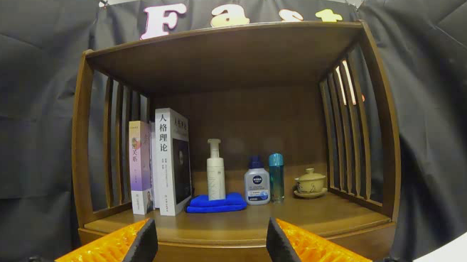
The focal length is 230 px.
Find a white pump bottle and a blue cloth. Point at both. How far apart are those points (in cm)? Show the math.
White pump bottle: pixel (214, 162), depth ≈ 56.7 cm
Blue cloth: pixel (232, 203), depth ≈ 49.7 cm
Gap across the image ≈ 10.6 cm
Depth gap = 56.7 − 49.7 = 7.0 cm
Straight-line distance = √(gap across the image² + depth gap²) = √(10.6² + 7.0²) = 12.7 cm
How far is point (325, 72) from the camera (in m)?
0.556
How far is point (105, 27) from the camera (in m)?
1.279
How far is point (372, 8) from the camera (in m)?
1.209
